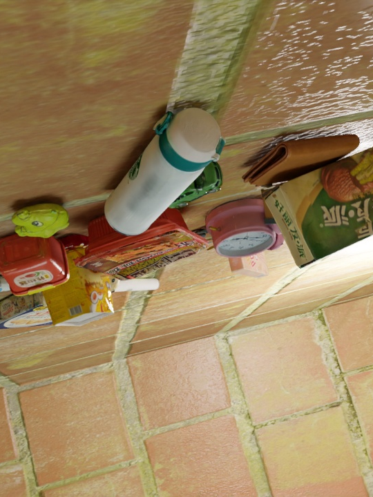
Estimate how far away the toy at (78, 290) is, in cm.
115.7
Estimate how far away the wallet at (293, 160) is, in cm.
86.1
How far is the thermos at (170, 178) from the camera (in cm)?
73.4
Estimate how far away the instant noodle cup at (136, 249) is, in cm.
94.2
